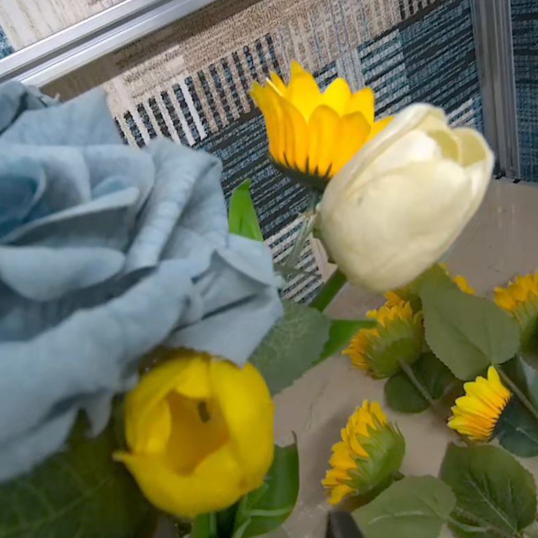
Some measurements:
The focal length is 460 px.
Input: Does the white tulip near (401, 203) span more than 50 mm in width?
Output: no
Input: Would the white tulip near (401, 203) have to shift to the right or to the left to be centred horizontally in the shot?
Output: left
